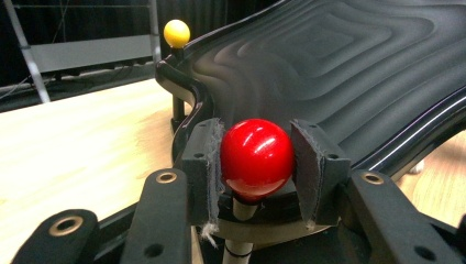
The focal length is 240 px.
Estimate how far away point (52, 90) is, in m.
1.657
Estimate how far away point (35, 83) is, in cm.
132.9
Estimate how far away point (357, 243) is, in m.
0.063
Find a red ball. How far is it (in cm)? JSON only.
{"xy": [255, 157], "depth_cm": 8.7}
